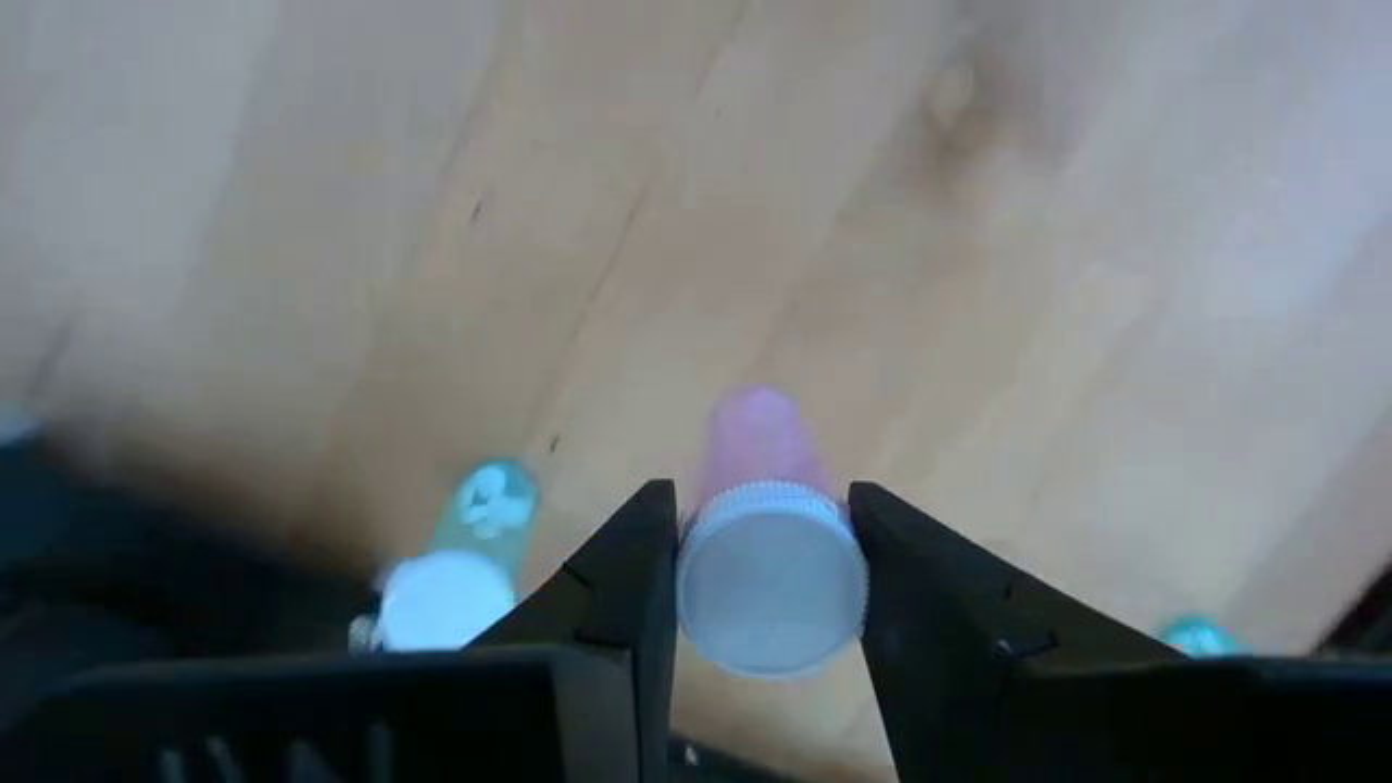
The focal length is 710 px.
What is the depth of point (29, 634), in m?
0.150
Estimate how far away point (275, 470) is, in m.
0.195
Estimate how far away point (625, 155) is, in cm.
17.8
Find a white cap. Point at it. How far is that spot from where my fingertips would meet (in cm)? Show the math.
Where the fingertips would meet: pixel (768, 521), depth ≈ 11.0 cm
White cap: pixel (771, 562), depth ≈ 9.1 cm
Forward = object depth - fingertip depth = 9.1 - 11.0 = -1.9 cm
Right of the fingertips ≈ -0.1 cm
Down from the fingertips ≈ 0.2 cm
Total distance = √(forward² + right² + down²) = √((-1.9)² + (-0.1)² + 0.2²) = 1.9 cm
